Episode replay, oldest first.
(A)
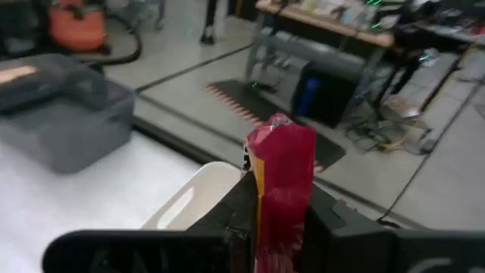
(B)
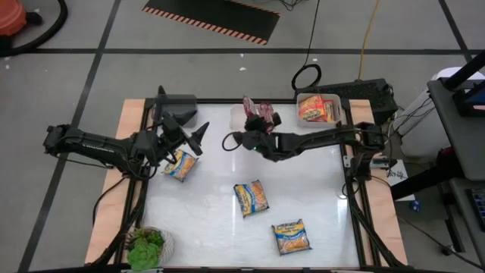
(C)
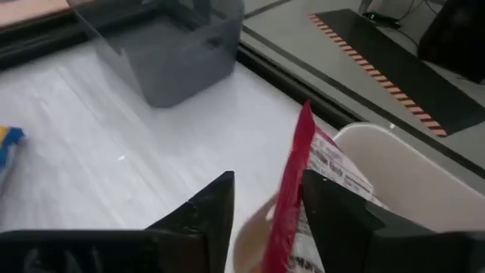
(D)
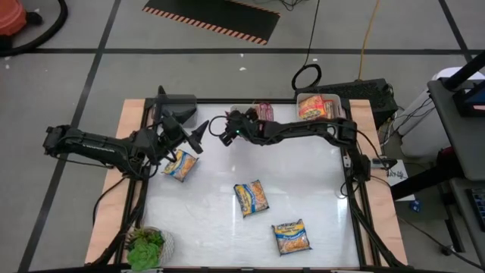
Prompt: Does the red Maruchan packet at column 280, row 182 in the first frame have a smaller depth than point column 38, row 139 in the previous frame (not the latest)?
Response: Yes

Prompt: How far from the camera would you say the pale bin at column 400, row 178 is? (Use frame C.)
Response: About 0.6 ft

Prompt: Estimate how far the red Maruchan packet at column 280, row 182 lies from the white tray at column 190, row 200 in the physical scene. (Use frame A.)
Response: About 0.7 ft

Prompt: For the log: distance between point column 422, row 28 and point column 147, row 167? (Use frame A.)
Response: About 9.0 ft

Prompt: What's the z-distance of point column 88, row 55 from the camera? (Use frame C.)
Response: About 1.0 ft

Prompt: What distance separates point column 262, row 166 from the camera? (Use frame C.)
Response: About 0.8 ft

